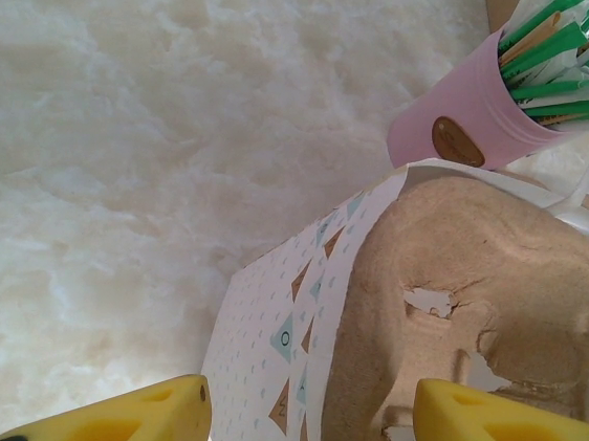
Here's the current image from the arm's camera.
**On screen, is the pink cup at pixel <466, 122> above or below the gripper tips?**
Above.

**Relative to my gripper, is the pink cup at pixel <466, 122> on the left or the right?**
Right.

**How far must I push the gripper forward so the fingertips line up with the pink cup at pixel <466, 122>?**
286 millimeters.

